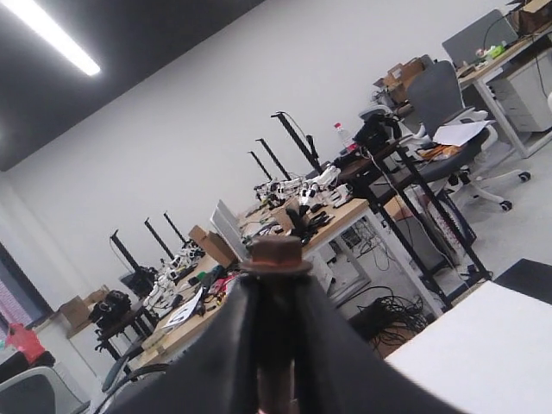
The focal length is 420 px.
Which is closest to the camera between the surface at (268,316) and the surface at (510,168)?
Answer:
the surface at (268,316)
what is distance between the surface at (84,187) and the surface at (268,316)
Round it. Spell it out.
Answer:
five hundred forty-eight centimetres
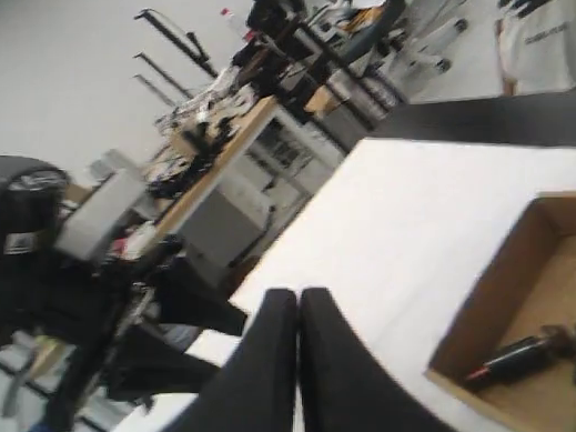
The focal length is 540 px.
Which is closest to the camera between the surface at (274,318) and the surface at (424,54)?
Answer:
the surface at (274,318)
what is distance between the surface at (403,52) and the surface at (2,221)
Round it. Spell it out.
Answer:
three hundred fourteen centimetres
